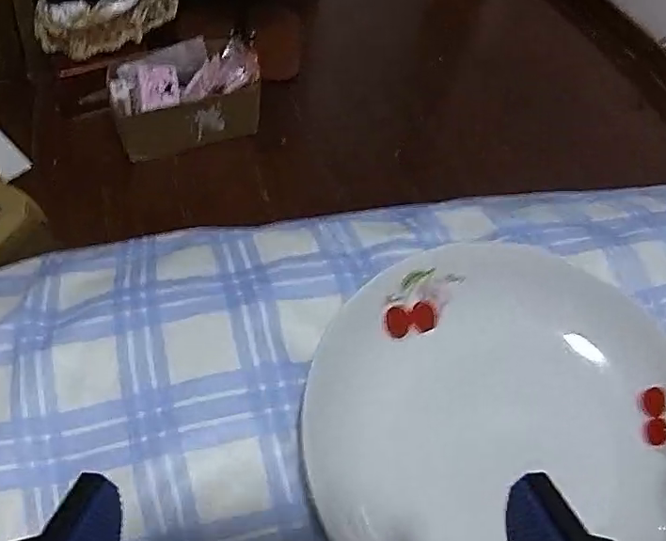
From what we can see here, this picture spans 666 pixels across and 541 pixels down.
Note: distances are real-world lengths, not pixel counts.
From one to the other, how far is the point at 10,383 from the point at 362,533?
156 mm

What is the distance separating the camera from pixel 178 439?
20.9 centimetres

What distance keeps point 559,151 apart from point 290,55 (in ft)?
1.895

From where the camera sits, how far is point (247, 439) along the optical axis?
212mm

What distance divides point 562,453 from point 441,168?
0.828m

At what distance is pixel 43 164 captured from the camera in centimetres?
87.6

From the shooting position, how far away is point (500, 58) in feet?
4.315

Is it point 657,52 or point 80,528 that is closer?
point 80,528

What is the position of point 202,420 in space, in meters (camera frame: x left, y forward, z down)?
(0.050, 0.214, 0.057)

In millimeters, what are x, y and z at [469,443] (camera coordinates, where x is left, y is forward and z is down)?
(-57, 229, 71)

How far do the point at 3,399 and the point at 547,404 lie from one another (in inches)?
9.31

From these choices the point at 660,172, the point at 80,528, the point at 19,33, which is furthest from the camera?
the point at 660,172

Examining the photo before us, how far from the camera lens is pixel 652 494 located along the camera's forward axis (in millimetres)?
218

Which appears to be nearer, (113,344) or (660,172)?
(113,344)

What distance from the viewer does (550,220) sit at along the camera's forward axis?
0.305 meters

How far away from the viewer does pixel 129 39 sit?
3.001ft

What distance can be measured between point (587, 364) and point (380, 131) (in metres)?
0.847

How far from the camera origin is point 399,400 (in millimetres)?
235

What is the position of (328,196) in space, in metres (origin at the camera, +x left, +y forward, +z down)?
(0.006, 0.919, -0.118)

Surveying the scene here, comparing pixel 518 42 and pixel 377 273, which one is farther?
pixel 518 42

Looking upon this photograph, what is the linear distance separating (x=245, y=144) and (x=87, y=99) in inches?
11.84

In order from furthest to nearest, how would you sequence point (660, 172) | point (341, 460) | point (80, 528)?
point (660, 172) > point (341, 460) > point (80, 528)

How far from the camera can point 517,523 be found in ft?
0.328
